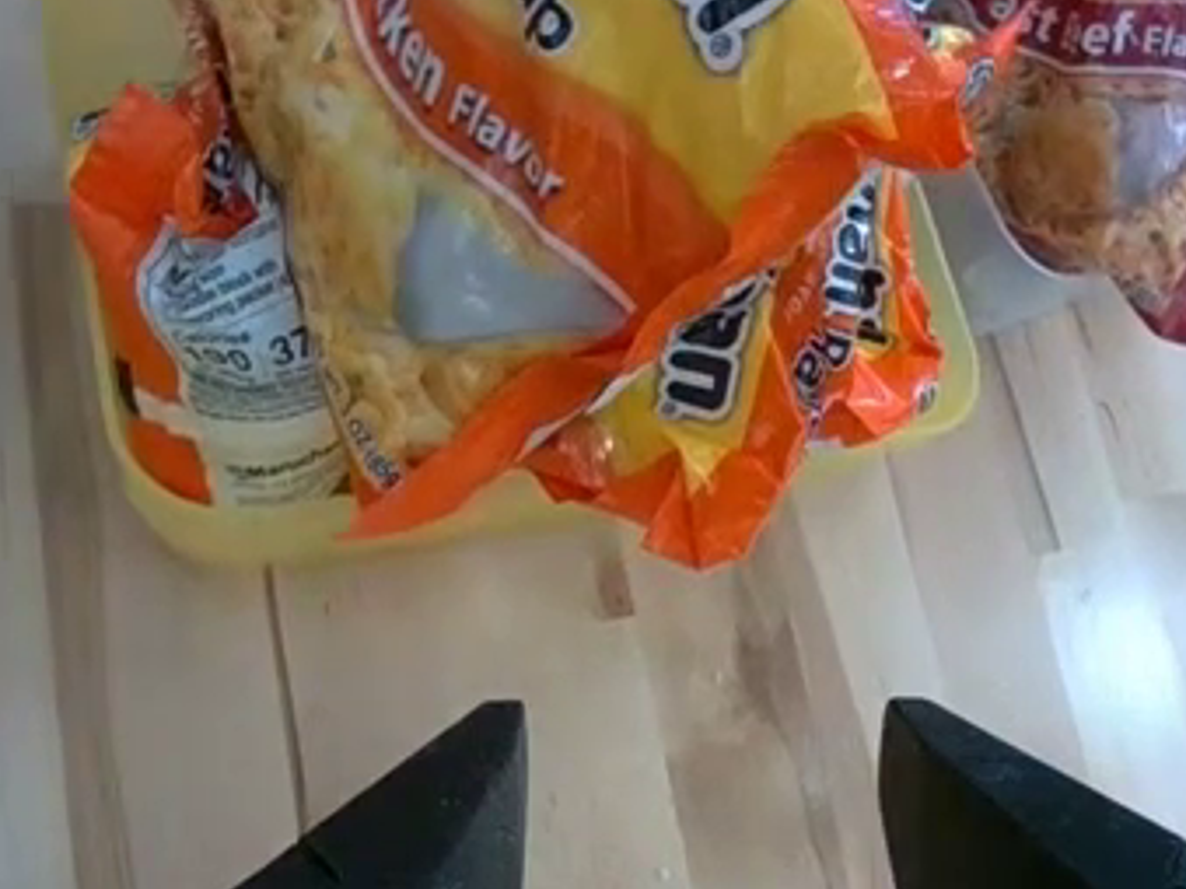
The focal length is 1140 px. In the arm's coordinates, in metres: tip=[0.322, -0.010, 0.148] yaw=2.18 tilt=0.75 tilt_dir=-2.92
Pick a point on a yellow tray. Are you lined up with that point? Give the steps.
Yellow tray: pixel (222, 533)
Spot straight below the gripper: (439, 873)
Gap right in the image ≈ -0.051 m
Gap up in the image ≈ 0.059 m
Image right, in the arm's axes = (cos(yaw), sin(yaw)) = (cos(2.18), sin(2.18)) = (-0.572, 0.820)
Image up, in the arm's axes = (-sin(yaw), cos(yaw)) = (-0.820, -0.572)
Move = gap right × image right + gap up × image up = -0.051 × (-0.572, 0.820) + 0.059 × (-0.820, -0.572) = (-0.019, -0.076) m
Target = tip + move = (0.322, -0.010) + (-0.019, -0.076) = (0.303, -0.086) m
Length of the move = √((-0.019)² + (-0.076)²) = 0.078 m
Lined up (within 0.02 m)? 0.078 ≥ 0.02, so no
